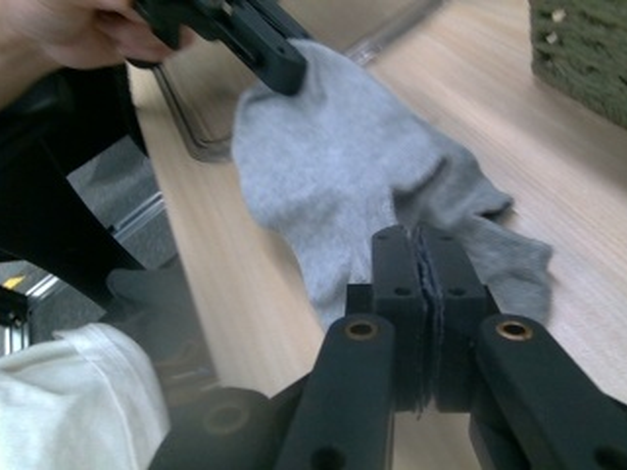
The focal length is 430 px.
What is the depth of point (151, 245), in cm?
122.4
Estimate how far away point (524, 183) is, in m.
0.179
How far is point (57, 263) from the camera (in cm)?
42.2
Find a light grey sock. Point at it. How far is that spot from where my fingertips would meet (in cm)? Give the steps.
Where the fingertips would meet: at (406, 258), depth ≈ 11.2 cm
Light grey sock: at (347, 163), depth ≈ 16.7 cm
Forward = object depth − fingertip depth = 16.7 − 11.2 = 5.5 cm
Right of the fingertips ≈ -1.9 cm
Down from the fingertips ≈ -3.4 cm
Straight-line distance = √(forward² + right² + down²) = √(5.5² + (-1.9)² + (-3.4)²) = 6.7 cm
